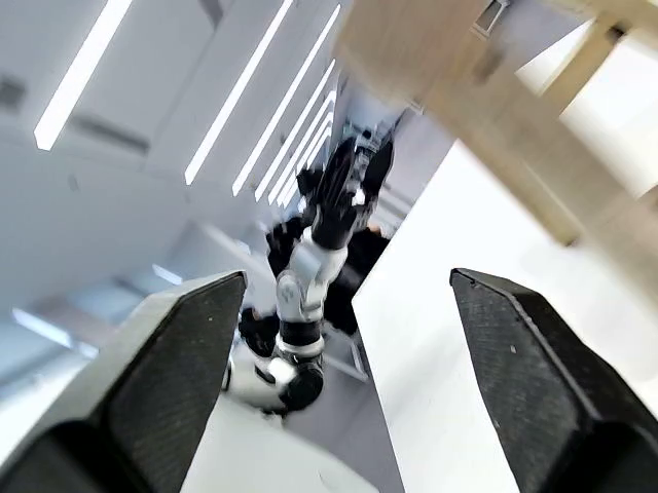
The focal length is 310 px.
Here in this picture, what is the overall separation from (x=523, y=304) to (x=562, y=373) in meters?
0.017

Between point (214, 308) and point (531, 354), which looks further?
point (214, 308)

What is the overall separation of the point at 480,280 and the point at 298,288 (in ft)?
1.175

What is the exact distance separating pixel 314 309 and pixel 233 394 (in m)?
0.149

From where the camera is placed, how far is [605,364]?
0.055 metres

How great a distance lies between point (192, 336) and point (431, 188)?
767 millimetres

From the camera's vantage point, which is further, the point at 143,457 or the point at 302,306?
the point at 302,306

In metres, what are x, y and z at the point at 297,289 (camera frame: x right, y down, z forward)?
(-0.061, 0.038, 0.427)

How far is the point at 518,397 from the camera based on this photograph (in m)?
0.064

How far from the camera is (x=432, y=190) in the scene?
0.749 meters

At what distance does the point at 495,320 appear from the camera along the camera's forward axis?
7.4 cm

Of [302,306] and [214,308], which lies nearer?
[214,308]

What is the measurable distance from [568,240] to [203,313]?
0.337 m

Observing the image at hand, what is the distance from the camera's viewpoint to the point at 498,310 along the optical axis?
0.238 ft

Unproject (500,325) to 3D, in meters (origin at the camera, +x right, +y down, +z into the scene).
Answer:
(0.036, 0.015, 0.072)

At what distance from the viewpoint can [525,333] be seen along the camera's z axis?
0.063 metres

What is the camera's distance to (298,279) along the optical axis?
0.423m

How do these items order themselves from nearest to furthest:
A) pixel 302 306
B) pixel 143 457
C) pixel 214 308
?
1. pixel 143 457
2. pixel 214 308
3. pixel 302 306

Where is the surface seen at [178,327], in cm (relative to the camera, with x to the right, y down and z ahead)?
(-3.4, 1.4, 6.5)

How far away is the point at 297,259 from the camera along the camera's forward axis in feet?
1.363

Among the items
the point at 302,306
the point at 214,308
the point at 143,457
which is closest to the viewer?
the point at 143,457

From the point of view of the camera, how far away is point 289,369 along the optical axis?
0.431m

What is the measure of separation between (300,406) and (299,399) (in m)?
0.012
